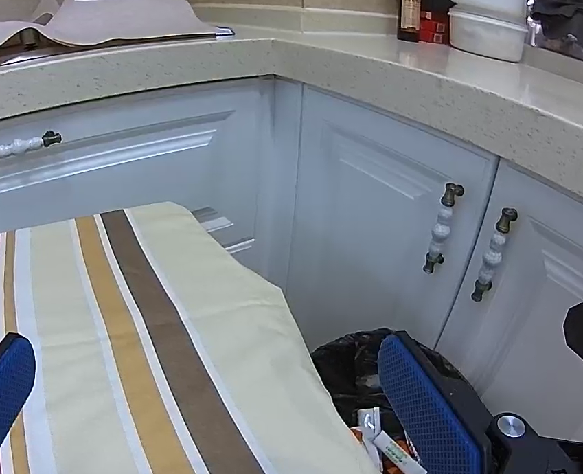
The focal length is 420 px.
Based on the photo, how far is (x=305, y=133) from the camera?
669 millimetres

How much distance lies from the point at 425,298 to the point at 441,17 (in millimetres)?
616

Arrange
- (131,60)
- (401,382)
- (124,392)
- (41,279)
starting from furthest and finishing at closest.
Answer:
(131,60), (41,279), (124,392), (401,382)

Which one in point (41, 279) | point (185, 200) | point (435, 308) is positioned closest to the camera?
point (41, 279)

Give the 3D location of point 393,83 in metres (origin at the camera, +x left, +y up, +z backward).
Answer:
(-0.125, 0.176, -0.467)

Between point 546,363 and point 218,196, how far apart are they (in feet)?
1.861

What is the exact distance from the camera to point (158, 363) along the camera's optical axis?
293mm

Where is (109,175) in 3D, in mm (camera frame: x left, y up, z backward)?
(262, 89, -569)

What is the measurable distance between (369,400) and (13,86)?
620 mm

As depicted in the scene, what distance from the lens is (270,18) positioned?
0.778 m

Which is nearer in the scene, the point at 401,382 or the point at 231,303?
the point at 401,382

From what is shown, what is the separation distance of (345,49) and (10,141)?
46.7cm

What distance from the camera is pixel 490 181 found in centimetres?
43.3

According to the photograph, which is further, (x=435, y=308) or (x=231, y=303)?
(x=435, y=308)

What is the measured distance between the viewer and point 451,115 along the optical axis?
0.419m

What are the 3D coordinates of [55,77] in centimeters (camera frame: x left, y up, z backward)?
(28.4, 19.9, -43.6)

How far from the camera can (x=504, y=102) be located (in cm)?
36.3

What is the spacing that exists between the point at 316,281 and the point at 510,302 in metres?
0.377

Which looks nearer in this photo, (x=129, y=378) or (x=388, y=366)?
(x=388, y=366)

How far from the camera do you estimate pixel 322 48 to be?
1.769ft

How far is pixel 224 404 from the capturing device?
10.62 inches

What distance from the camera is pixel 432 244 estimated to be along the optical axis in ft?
1.595

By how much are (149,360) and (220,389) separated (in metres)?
0.059
